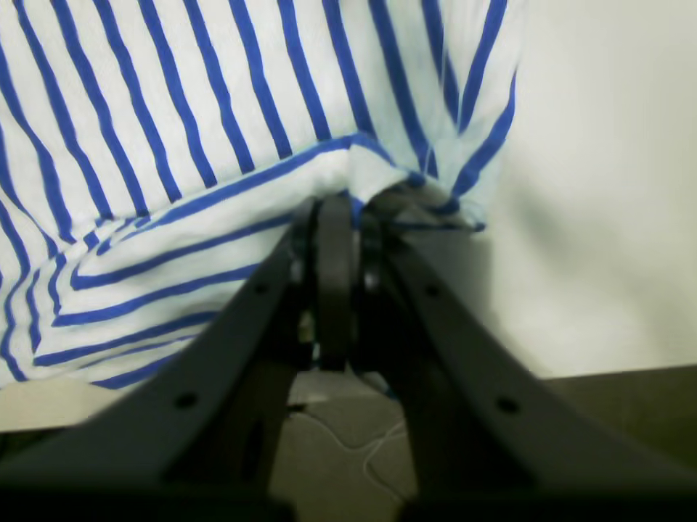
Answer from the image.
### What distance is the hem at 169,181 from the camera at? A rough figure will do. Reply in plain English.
The camera sees the hem at 169,181 at a depth of 7 in.

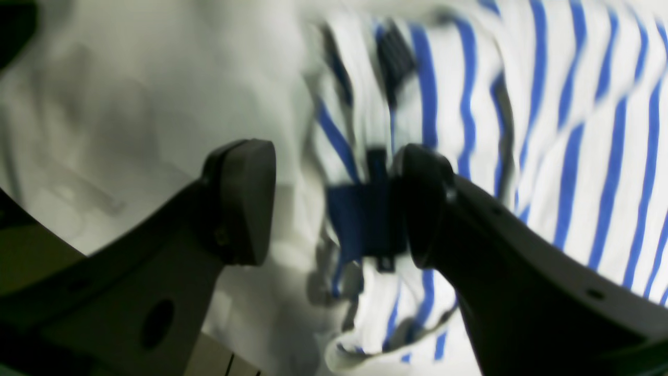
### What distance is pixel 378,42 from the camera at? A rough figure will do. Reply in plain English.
The camera sees pixel 378,42 at a depth of 7 in.

